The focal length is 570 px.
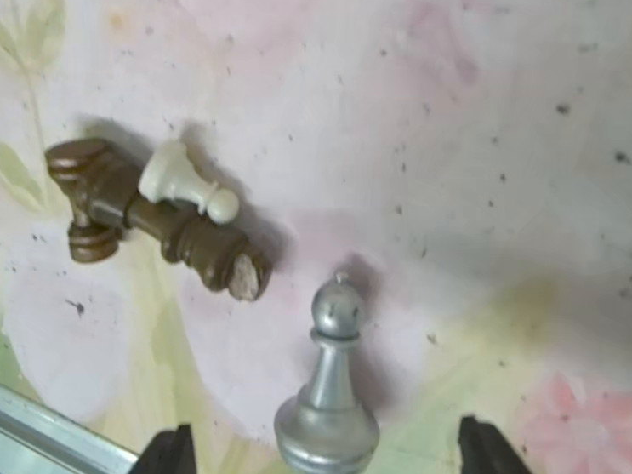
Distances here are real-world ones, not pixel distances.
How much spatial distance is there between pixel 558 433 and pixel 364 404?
0.047 metres

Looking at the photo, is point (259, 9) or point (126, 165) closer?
point (259, 9)

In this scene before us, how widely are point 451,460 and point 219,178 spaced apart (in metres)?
0.088

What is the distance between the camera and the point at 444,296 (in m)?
0.136

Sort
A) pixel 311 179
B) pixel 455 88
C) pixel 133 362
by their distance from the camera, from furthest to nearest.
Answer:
pixel 133 362 > pixel 311 179 > pixel 455 88

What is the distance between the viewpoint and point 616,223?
0.376ft

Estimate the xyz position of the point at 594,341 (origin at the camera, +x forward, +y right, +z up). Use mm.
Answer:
(126, 59, -20)

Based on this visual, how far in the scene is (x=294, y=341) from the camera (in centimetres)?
16.0

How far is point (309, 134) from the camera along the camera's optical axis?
0.135 meters

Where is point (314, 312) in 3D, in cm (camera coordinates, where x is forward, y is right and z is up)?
(14.3, 0.0, -1.6)

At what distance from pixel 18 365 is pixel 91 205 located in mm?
99

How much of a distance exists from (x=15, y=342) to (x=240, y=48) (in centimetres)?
14.3

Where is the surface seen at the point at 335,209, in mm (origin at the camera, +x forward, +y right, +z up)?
(140, 5, 7)

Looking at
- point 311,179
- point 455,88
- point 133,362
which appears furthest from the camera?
point 133,362

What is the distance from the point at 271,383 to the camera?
0.553 feet

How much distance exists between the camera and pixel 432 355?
144 mm

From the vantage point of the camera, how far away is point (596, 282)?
0.396ft

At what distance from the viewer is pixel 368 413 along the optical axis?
0.154 meters

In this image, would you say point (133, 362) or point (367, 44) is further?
point (133, 362)

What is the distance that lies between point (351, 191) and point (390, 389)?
4.9cm

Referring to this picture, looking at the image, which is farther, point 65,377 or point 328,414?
point 65,377

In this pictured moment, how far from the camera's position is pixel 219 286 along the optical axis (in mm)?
145

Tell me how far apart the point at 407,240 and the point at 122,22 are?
0.091 metres
